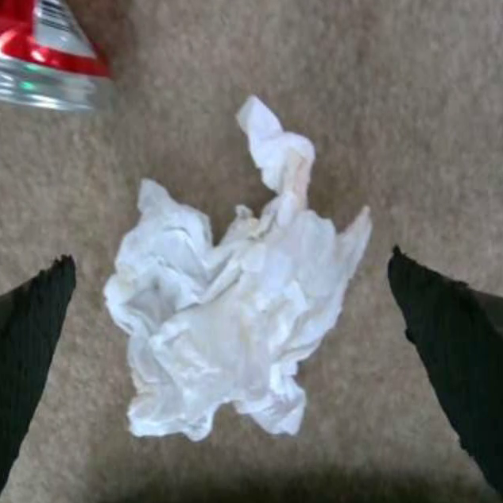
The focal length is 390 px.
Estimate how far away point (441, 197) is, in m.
0.130
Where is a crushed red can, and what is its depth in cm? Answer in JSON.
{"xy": [3, 41], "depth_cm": 8.7}
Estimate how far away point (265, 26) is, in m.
0.118
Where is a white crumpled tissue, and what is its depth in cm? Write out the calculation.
Pixel: (234, 303)
Opposite edges: (122, 239), (337, 319)
Span in pixels = sqrt((337 - 122)^2 + (319 - 239)^2) = 229 px
Actual span ≈ 8.3 cm
Distance from the camera = focal length * actual span / span in pixels = 390 * 8.3 / 229 = 14.1 cm
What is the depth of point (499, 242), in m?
0.133
